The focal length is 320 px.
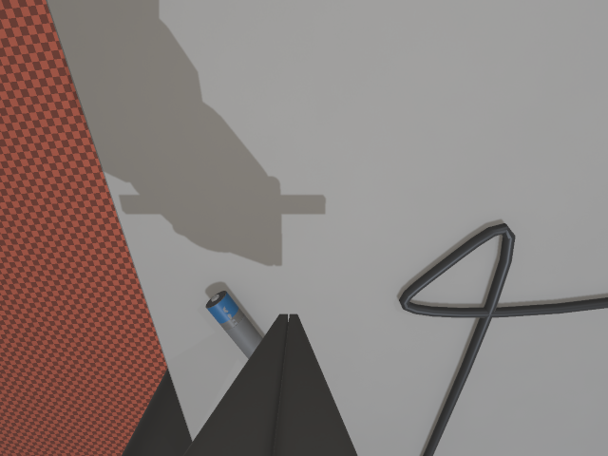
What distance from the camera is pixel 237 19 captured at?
14.0 cm

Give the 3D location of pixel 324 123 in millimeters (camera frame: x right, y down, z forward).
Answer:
(10, -51, 155)

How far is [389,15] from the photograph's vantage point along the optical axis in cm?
13.9

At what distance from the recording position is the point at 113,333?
44.88 inches

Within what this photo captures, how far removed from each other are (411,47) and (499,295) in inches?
5.58

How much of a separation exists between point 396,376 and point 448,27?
20.1 cm

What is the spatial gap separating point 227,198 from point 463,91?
4.98 inches

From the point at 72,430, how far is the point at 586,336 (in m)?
1.775

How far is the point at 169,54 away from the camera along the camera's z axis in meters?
0.145

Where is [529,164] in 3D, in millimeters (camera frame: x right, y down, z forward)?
(114, -32, 162)

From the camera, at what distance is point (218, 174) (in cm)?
16.5

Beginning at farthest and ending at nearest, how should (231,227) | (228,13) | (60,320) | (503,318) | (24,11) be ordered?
1. (60,320)
2. (24,11)
3. (503,318)
4. (231,227)
5. (228,13)

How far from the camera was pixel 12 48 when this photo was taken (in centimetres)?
81.5

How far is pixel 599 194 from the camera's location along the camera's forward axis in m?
0.167

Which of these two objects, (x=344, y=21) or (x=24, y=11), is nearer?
(x=344, y=21)

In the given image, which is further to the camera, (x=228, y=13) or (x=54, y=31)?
(x=54, y=31)

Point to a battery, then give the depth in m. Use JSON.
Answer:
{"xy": [234, 322], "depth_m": 0.182}

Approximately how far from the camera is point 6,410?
4.212 feet
